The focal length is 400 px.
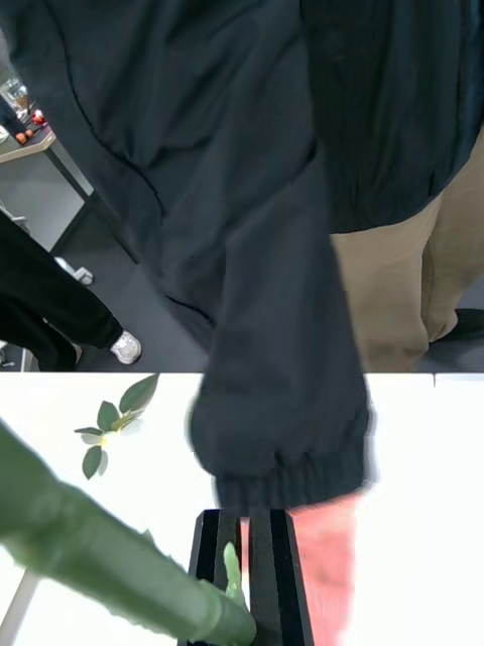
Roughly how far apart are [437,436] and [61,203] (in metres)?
2.623

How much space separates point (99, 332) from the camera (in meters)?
1.501

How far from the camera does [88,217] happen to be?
2597 millimetres

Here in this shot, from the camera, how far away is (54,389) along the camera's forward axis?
642mm

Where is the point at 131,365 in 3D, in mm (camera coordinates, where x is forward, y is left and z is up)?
(1658, 440, -174)

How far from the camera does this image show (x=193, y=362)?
1.549 meters

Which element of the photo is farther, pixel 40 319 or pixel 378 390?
pixel 40 319

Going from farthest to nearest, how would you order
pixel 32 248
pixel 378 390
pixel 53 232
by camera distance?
pixel 53 232 > pixel 32 248 > pixel 378 390

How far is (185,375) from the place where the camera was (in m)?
0.550

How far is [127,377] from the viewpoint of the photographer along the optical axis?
1.948ft

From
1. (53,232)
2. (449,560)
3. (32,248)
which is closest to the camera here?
(449,560)

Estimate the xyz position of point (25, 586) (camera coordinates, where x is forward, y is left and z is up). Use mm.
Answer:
(457, 246, -306)

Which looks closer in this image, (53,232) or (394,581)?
(394,581)

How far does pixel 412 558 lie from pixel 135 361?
1445 mm

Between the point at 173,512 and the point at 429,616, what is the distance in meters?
0.259

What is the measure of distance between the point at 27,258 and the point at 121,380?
79.1 centimetres

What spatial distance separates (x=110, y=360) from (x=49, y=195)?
1.303 meters

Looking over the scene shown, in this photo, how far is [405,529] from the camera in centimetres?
34.8

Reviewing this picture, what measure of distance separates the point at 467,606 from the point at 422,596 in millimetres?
31

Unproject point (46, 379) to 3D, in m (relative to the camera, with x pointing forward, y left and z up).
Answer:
(0.665, 0.320, -0.092)

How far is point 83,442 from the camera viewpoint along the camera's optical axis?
0.551 metres

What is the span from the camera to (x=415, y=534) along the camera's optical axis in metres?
0.342
